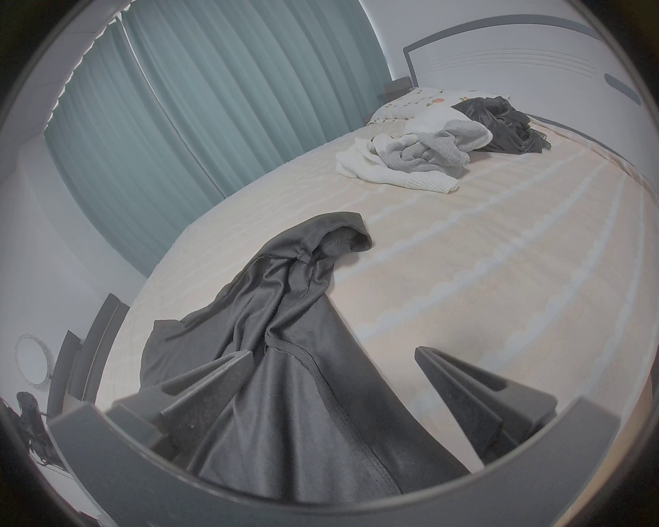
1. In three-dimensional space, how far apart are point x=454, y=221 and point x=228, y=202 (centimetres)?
Roughly 110 cm in a straight line.
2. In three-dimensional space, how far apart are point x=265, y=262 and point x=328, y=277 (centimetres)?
Roughly 9 cm in a straight line.
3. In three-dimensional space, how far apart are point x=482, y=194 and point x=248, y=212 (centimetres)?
Roughly 64 cm in a straight line.
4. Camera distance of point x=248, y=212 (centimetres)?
58 cm.
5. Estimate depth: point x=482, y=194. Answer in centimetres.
21 cm.
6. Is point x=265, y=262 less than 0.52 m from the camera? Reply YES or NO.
YES.
